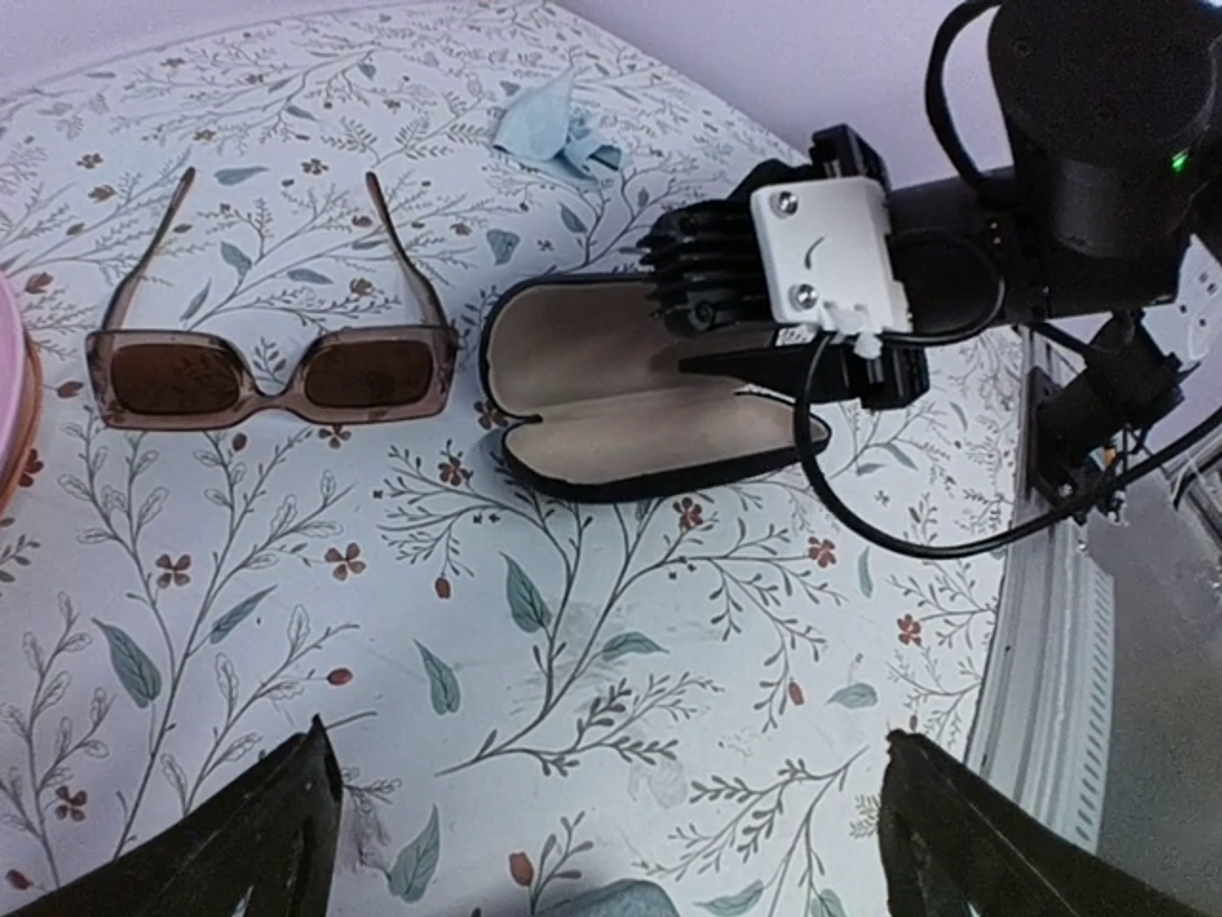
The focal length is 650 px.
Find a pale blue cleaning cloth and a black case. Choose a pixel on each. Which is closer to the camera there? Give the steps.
Pale blue cleaning cloth: pixel (545, 134), depth ~ 41.6 cm
Black case: pixel (579, 354), depth ~ 27.6 cm
Depths: 27.6 < 41.6
Answer: black case
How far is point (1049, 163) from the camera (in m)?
0.116
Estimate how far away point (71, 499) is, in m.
0.180
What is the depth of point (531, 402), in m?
0.272
